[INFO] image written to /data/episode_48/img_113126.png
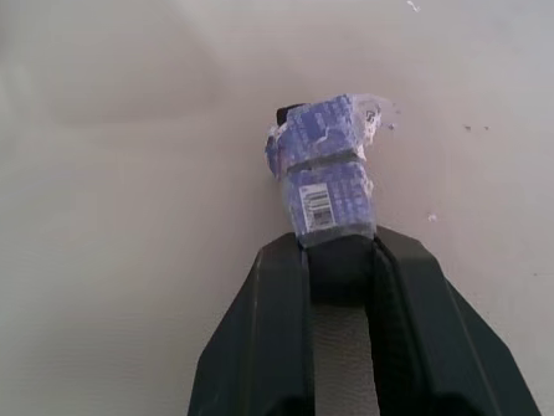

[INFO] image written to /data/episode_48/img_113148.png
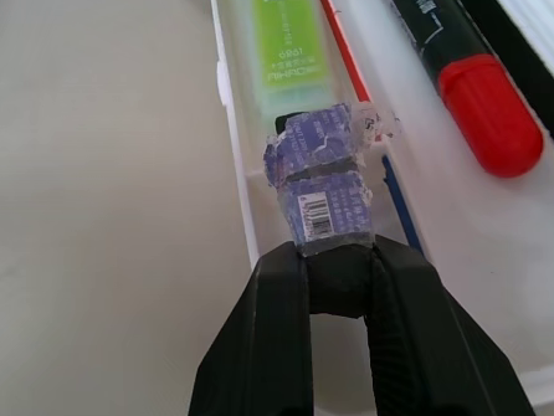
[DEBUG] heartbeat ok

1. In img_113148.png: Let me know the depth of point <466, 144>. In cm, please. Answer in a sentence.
Relative to the camera, point <466, 144> sits at a depth of 14.0 centimetres.
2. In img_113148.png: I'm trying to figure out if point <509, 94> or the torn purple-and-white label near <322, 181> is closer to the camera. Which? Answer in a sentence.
Depth-wise, of point <509, 94> and the torn purple-and-white label near <322, 181>, the nearer is the torn purple-and-white label near <322, 181>.
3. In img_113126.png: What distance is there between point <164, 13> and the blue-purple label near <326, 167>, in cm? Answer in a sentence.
Measured in 3D, the distance from point <164, 13> to the blue-purple label near <326, 167> is 7.9 centimetres.
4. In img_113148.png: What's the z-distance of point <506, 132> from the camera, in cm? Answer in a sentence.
Judging by eye, point <506, 132> is 12.5 centimetres from the camera.
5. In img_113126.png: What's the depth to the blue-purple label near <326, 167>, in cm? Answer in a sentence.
The photo places the blue-purple label near <326, 167> at a depth of 9.2 centimetres.
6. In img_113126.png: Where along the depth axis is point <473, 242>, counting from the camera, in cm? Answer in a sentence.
The distance from the camera to point <473, 242> is 10.4 centimetres.
